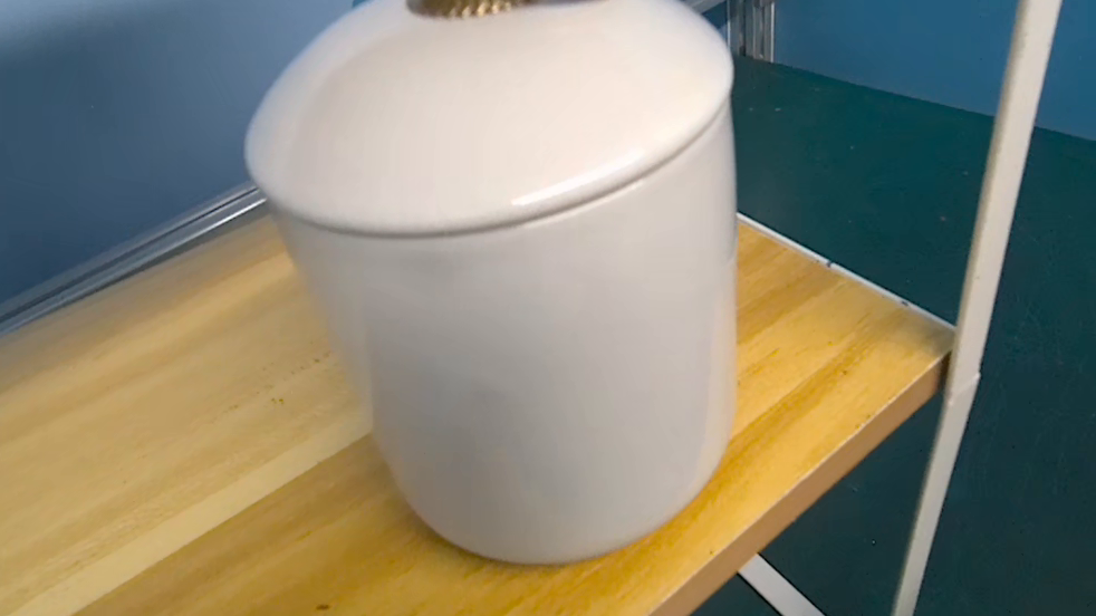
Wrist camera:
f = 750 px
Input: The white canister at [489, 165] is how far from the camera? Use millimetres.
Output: It's roughly 90 millimetres from the lens.
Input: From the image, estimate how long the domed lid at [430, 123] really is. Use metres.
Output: Roughly 0.069 metres at its longest.
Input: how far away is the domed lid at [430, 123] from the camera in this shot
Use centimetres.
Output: It's 9.3 centimetres away.
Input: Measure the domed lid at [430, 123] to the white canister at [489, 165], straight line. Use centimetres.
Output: ~1.0 centimetres
